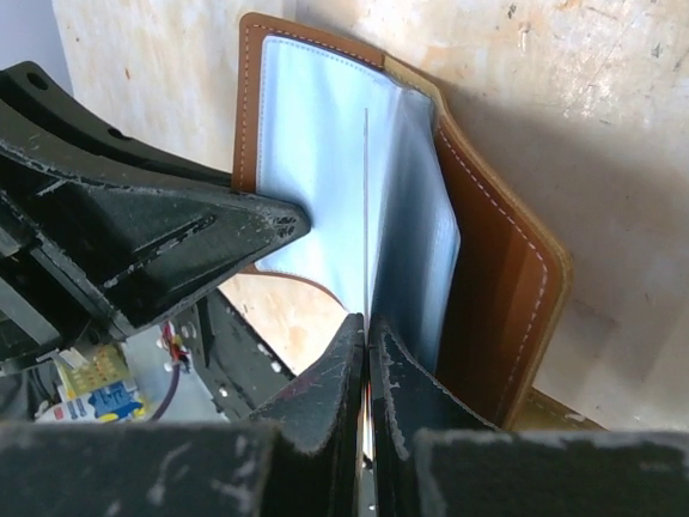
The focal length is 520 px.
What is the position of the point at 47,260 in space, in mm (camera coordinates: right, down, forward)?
(-104, 1, 189)

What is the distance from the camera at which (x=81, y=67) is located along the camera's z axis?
0.516 m

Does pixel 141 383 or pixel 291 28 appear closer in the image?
pixel 291 28

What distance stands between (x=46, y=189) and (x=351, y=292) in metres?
0.113

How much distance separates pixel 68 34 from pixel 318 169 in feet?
1.503

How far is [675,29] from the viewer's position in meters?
0.088

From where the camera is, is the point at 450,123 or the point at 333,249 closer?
the point at 450,123

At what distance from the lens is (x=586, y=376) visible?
0.128 meters

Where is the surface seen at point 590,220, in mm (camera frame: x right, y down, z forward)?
(56, -9, 114)

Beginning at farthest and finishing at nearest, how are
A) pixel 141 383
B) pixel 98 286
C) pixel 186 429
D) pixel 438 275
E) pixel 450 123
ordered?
1. pixel 141 383
2. pixel 98 286
3. pixel 450 123
4. pixel 438 275
5. pixel 186 429

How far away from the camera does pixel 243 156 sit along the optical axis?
19.8 cm

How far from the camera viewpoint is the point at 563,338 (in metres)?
0.130

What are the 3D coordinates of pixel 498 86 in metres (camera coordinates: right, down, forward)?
(0.038, -0.042, 0.124)

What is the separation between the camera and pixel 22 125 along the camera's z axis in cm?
18.0

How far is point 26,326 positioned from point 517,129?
0.586 feet

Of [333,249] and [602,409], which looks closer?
[602,409]

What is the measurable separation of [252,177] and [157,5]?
0.544ft

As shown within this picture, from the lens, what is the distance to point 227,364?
38.1 centimetres

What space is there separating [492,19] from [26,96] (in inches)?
6.47

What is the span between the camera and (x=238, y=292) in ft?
1.078

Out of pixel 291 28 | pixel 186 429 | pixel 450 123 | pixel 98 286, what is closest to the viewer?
pixel 186 429

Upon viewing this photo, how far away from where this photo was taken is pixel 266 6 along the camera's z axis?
0.667 ft
